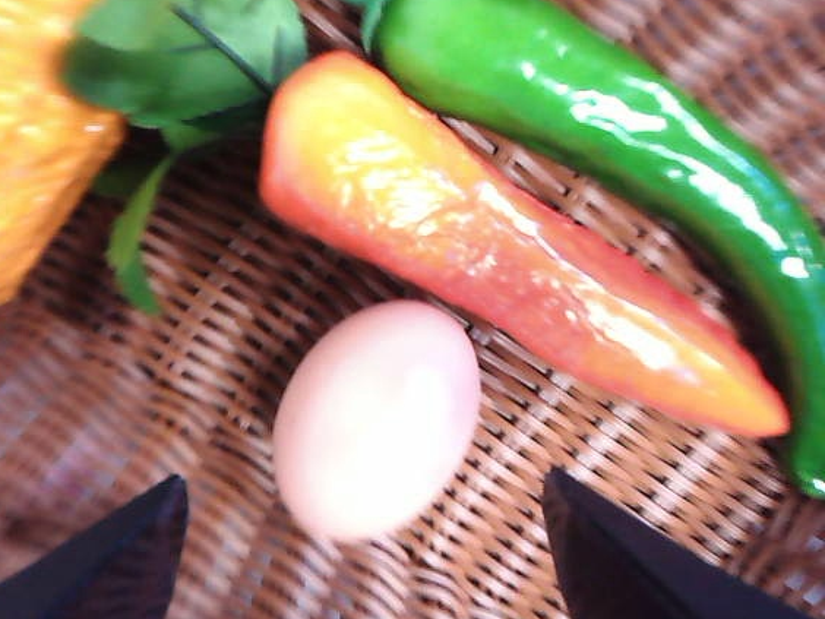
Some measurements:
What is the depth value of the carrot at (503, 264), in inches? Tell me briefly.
The carrot at (503, 264) appears at a camera distance of 5.6 inches.

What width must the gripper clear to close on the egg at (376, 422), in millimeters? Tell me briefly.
The width of the egg at (376, 422) is 43 millimeters.

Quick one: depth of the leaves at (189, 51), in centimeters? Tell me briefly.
Relative to the camera, the leaves at (189, 51) sits at a depth of 13.6 centimeters.

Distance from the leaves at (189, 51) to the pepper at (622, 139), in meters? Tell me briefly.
The distance of the pepper at (622, 139) from the leaves at (189, 51) is about 0.090 meters.

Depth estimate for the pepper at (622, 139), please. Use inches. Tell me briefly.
The camera sees the pepper at (622, 139) at a depth of 5.4 inches.

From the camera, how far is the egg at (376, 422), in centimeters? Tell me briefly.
From the viewpoint of this photo, the egg at (376, 422) is 14.4 centimeters away.

